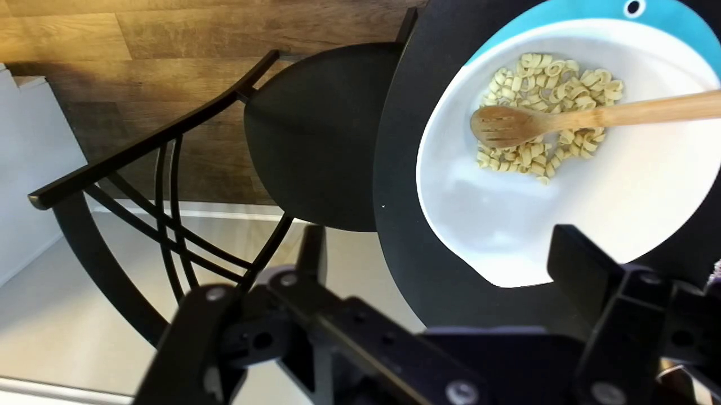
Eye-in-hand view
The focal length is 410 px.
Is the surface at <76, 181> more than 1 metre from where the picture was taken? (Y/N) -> N
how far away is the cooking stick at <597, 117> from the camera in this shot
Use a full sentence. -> The estimated depth of the cooking stick at <597, 117> from the camera is 0.42 metres.
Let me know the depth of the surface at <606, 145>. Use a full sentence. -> In this image, the depth of the surface at <606, 145> is roughly 0.53 metres.
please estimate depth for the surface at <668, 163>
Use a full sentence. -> Relative to the camera, the surface at <668, 163> sits at a depth of 0.44 metres.
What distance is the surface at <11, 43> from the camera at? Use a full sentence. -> Relative to the camera, the surface at <11, 43> sits at a depth of 1.50 metres.
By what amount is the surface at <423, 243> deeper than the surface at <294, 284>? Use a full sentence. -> With the surface at <294, 284> set to zero depth, the surface at <423, 243> sits at 0.59 metres.
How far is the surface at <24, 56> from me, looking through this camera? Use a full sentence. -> Measured from the camera, the surface at <24, 56> is 1.52 metres away.
